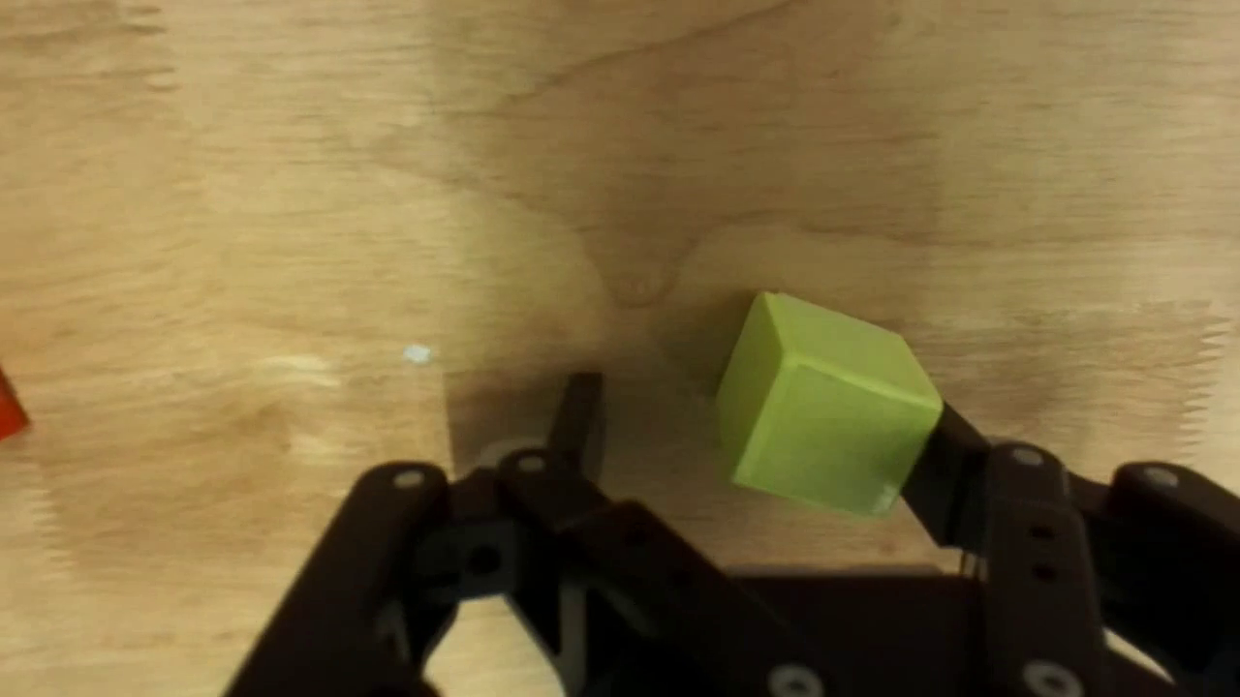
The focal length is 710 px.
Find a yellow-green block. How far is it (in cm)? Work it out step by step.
Pixel: (838, 416)
Edges: (723, 375), (925, 446)
Apparent span = √((925 − 723)² + (446 − 375)²) = 214 px
Physical span ≈ 4.2 cm
Distance from the camera = focal length × physical span ÷ apparent span = 710 × 4.2 ÷ 214 = 13.9 cm
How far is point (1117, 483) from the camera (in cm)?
11.9
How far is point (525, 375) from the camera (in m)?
0.156
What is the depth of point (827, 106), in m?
0.140
